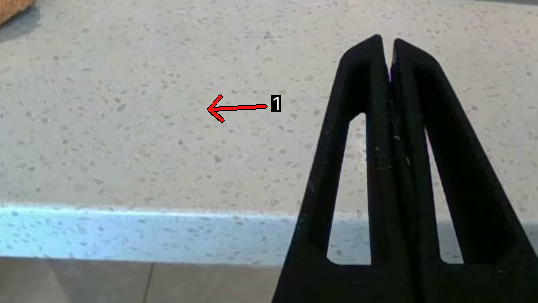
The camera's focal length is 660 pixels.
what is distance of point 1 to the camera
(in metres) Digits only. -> 0.343
